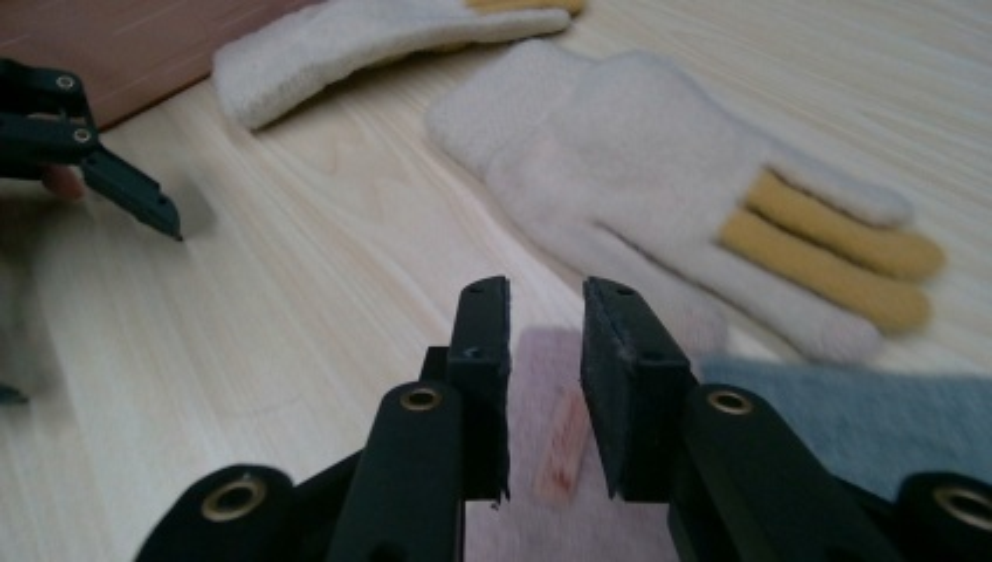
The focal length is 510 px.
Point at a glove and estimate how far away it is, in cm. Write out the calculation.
Location: (651, 190)
Edge pixels: (466, 82), (892, 331)
Size in the image = √((892 - 466)² + (331 - 82)²) = 493 px
Real size ≈ 20.3 cm
Depth = focal length × real size / size in the image = 510 × 20.3 / 493 = 21.0 cm
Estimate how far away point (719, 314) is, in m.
0.17
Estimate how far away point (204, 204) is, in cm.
23.6
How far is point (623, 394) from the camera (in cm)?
7.6
